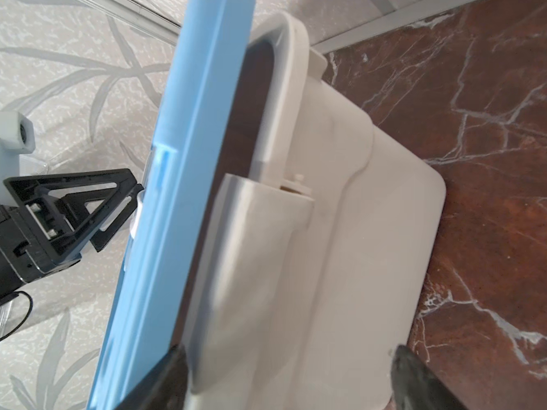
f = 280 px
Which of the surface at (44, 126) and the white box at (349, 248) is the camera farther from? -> the surface at (44, 126)
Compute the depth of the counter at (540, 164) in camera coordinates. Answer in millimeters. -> roughly 165 mm
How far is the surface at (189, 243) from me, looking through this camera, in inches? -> roughly 3.4 in
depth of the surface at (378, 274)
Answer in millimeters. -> roughly 167 mm
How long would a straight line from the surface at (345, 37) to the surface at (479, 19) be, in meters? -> roughly 0.182 m
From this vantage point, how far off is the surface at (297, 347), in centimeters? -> roughly 13.4 cm
